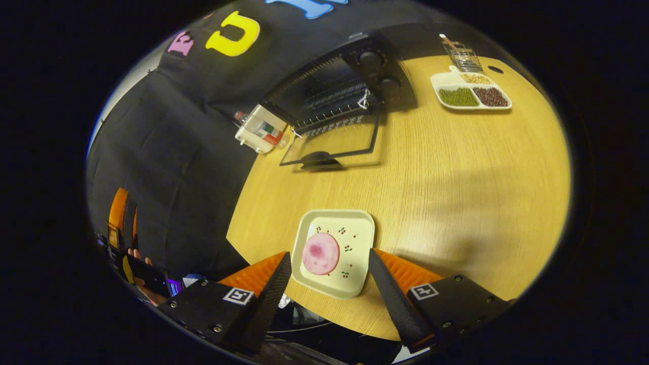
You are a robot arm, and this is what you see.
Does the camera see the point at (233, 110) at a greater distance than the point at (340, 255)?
Yes.
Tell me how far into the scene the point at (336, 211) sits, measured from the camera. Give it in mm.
264
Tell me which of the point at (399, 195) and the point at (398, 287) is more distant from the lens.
point at (399, 195)
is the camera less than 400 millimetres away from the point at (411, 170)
Yes.
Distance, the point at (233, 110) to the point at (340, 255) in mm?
1030
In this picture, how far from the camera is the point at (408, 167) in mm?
228
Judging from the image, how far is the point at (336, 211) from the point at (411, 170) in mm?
142
